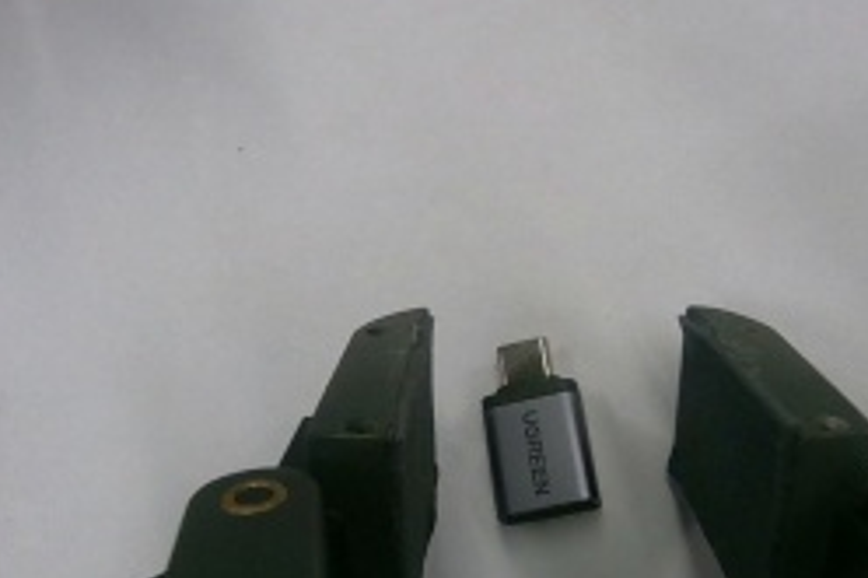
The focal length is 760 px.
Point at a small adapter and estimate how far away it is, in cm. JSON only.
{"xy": [533, 411], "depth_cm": 10.5}
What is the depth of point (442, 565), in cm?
10.9
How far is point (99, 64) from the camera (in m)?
0.163
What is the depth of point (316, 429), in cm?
7.6
